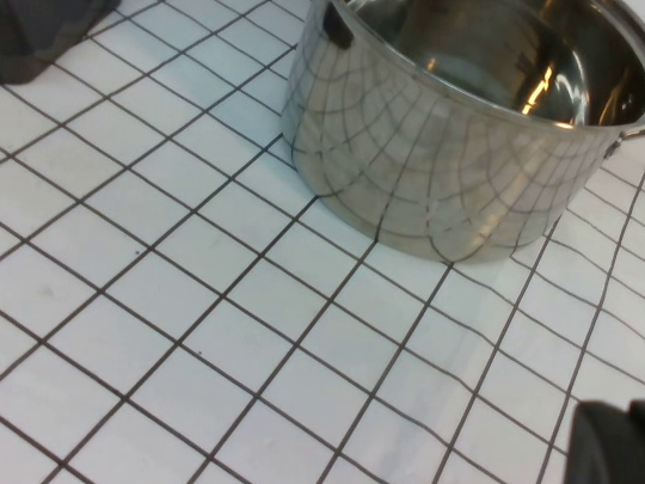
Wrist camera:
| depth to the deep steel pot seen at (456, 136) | 38.4 cm |
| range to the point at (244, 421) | 35.6 cm |
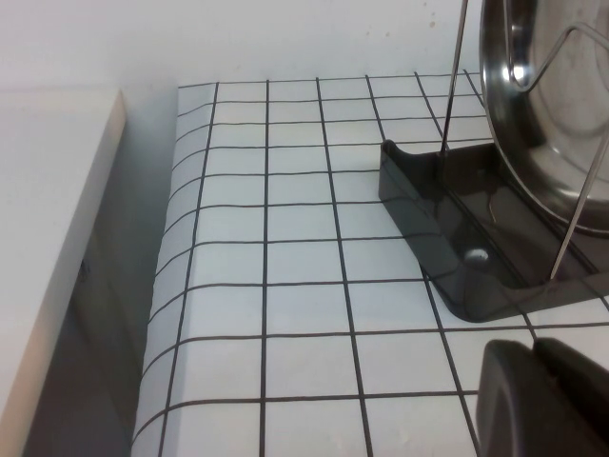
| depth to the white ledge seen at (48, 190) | 48.0 cm |
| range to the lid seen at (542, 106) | 41.8 cm |
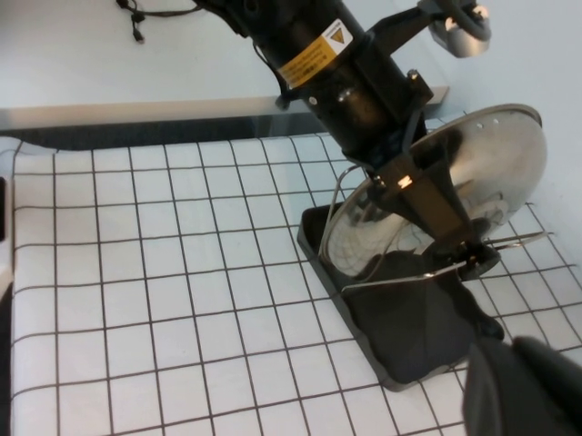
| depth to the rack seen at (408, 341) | 54.5 cm |
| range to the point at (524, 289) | 63.3 cm |
